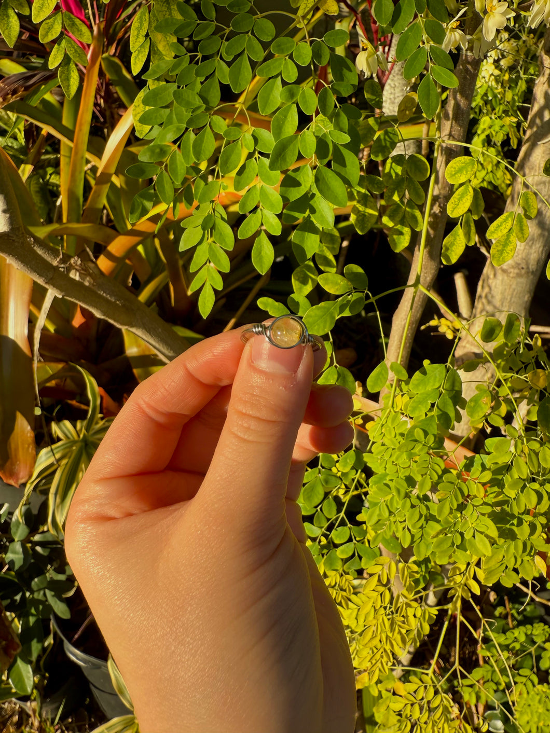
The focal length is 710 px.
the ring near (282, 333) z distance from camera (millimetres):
190
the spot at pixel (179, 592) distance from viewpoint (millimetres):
181
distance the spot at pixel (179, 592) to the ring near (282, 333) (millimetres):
72
